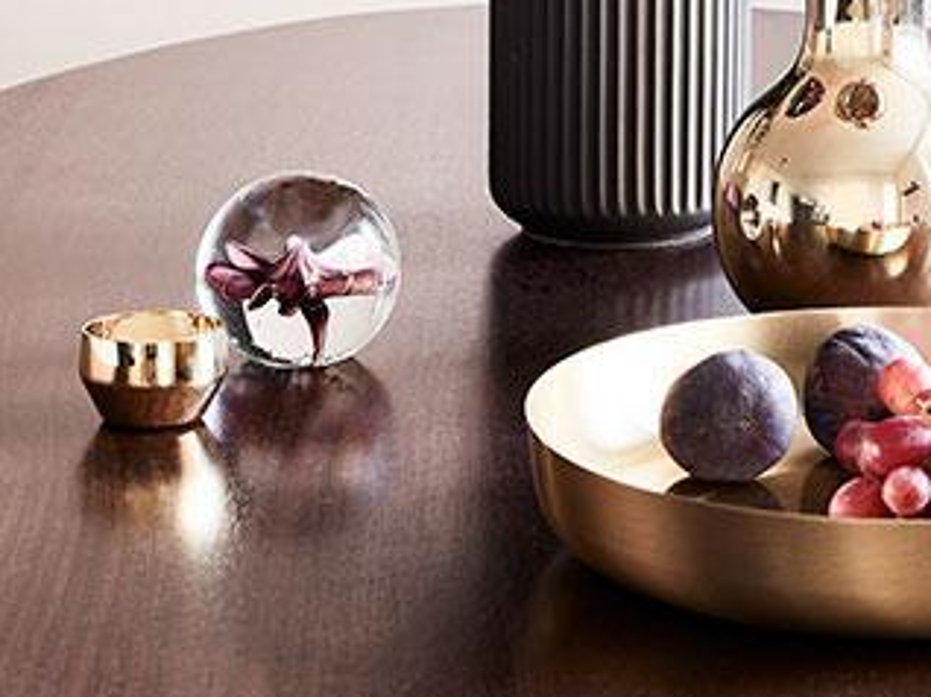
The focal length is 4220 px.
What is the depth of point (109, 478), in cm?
155.8
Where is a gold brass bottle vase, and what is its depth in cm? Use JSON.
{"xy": [862, 121], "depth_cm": 167.5}
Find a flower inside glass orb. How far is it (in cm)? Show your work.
Location: (300, 270)
Endpoints: (197, 267), (399, 270)
Apparent size = √((399 - 197)² + (270 - 267)²) = 202 px
True size ≈ 8.1 cm
Depth = focal length × true size / apparent size = 4220 × 8.1 / 202 = 169.2 cm
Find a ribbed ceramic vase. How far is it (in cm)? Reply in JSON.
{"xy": [619, 1], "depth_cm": 185.6}
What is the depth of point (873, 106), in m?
1.679
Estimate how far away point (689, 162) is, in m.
1.863
